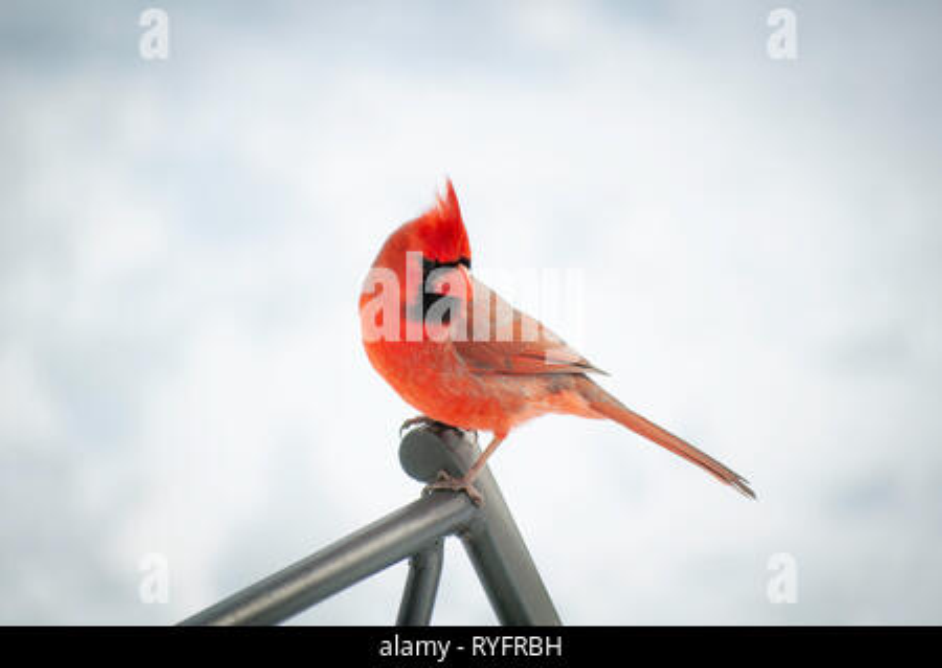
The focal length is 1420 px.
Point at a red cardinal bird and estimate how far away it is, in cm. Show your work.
Location: (478, 346)
Edges: (373, 271), (754, 497)
Size in pixels = √((754 − 373)² + (497 − 271)²) = 443 px
True size ≈ 19.0 cm
Distance = focal length × true size / size in pixels = 1420 × 19.0 / 443 = 60.9 cm
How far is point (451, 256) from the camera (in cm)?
57.6
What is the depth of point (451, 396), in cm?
60.3
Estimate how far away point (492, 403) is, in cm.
62.0
